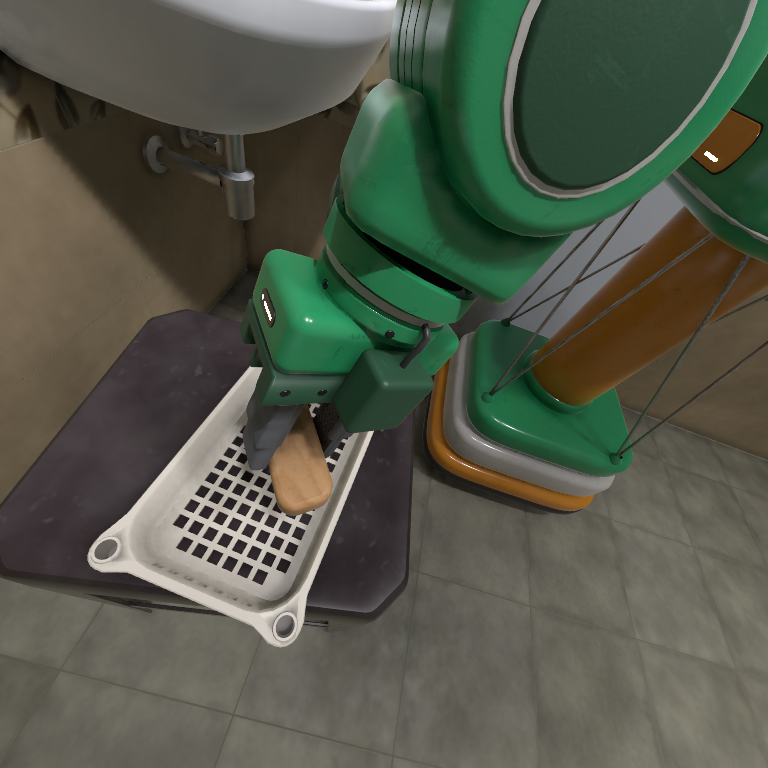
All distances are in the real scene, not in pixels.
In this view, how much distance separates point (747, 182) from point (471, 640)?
0.878 m

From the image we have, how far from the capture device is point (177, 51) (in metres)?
0.302

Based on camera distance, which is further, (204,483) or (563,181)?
(204,483)

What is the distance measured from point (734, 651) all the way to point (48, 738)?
59.27 inches

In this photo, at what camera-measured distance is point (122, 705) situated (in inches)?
20.35

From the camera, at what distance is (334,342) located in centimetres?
12.0

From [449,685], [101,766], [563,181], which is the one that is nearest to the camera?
[563,181]

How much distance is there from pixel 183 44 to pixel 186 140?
0.497 m

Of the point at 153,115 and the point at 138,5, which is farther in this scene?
the point at 153,115

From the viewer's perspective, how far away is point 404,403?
14.0cm

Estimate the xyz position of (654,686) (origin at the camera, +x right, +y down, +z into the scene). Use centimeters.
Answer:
(63.9, 71.5, 74.0)

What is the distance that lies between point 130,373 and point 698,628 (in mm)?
1408

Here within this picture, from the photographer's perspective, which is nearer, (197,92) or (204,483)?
(204,483)

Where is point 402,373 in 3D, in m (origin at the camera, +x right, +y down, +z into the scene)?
(0.008, -0.004, 0.132)

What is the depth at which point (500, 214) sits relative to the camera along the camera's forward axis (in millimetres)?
84

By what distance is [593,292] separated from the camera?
982mm

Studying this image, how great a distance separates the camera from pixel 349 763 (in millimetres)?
546

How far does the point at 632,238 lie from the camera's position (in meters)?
0.846

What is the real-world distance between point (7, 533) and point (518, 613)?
35.78 inches

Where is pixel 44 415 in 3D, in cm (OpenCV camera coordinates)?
(-63.6, 5.9, 58.7)

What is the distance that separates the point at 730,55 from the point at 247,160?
1090 millimetres

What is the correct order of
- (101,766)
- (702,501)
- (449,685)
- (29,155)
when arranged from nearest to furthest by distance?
(29,155) → (101,766) → (449,685) → (702,501)

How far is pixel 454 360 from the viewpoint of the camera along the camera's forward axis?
89.9 centimetres
